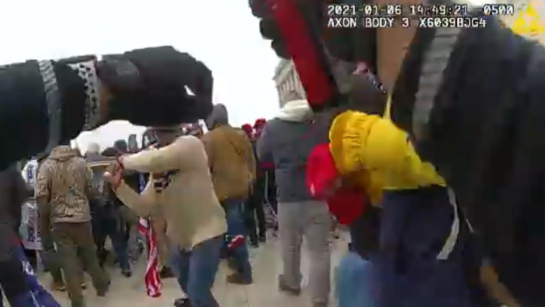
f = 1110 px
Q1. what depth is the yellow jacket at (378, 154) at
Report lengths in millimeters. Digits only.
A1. 4095

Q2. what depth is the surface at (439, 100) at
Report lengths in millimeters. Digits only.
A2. 2692

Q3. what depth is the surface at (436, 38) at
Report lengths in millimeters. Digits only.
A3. 2715

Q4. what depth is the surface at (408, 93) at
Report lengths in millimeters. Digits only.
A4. 2733

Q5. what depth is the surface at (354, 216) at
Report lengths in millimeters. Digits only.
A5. 4321

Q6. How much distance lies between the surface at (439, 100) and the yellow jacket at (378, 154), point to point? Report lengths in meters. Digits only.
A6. 1.410

